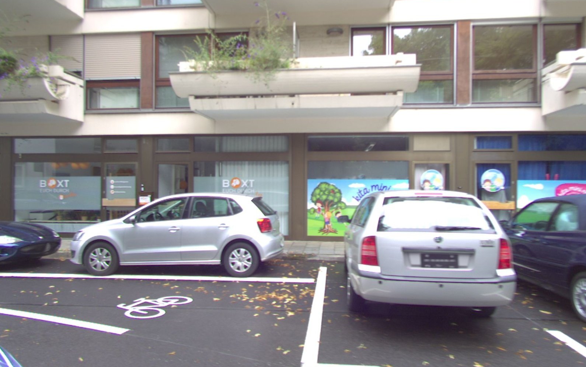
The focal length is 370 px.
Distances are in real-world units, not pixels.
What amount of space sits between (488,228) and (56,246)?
26.0 ft

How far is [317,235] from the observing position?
963cm

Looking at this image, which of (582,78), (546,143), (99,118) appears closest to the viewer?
(582,78)

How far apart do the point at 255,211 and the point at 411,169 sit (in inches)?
188

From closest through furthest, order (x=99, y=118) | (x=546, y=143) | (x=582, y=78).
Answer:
(x=582, y=78)
(x=546, y=143)
(x=99, y=118)

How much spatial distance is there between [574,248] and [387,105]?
178 inches

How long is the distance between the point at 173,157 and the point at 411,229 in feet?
24.6

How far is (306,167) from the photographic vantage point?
9.64m

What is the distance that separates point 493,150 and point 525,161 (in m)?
0.87

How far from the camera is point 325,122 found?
31.2ft

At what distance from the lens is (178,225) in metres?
6.32

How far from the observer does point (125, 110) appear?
33.6ft

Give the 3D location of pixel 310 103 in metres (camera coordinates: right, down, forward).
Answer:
(0.40, -1.72, 8.15)

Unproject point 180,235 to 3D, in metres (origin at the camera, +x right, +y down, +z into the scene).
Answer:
(-1.90, 0.85, 6.28)

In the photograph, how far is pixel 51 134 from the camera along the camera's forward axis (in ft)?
34.1

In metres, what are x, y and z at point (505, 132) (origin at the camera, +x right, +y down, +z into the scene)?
(5.29, -1.23, 9.02)

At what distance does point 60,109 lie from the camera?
9.34 meters

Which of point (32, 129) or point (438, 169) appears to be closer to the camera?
point (438, 169)

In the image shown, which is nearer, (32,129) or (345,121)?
(345,121)

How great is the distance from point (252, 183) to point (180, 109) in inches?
110

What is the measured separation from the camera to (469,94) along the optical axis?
29.8 feet

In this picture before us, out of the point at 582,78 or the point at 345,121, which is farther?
the point at 345,121

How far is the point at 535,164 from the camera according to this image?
9.08 metres
